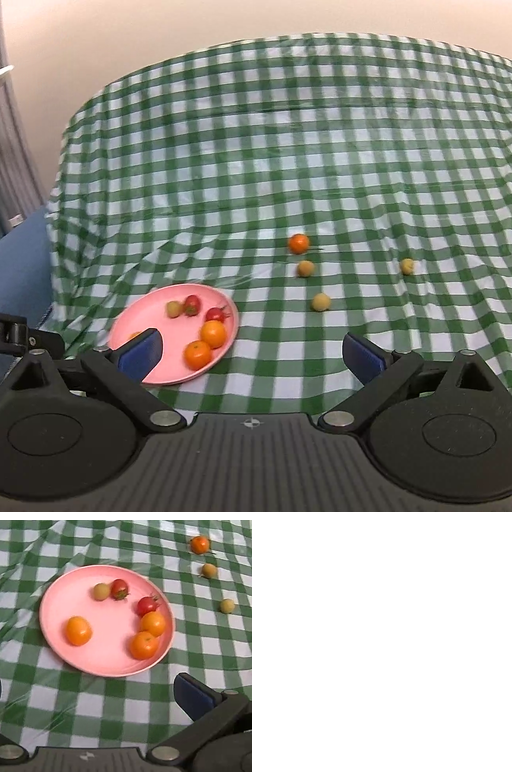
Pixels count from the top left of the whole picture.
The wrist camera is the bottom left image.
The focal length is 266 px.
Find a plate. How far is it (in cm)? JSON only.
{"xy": [60, 604], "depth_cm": 40.1}
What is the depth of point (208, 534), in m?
0.547
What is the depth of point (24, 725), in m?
0.295
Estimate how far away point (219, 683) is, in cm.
34.7
